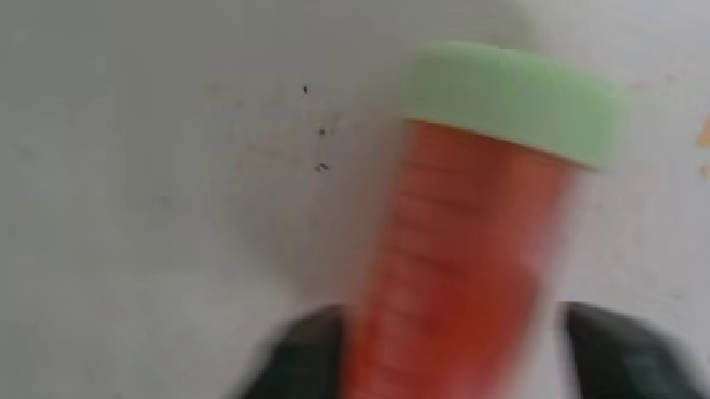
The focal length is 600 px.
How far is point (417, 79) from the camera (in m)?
0.093
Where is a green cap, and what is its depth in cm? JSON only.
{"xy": [517, 97], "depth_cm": 8.8}
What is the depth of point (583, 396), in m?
0.091
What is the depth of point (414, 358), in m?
0.099
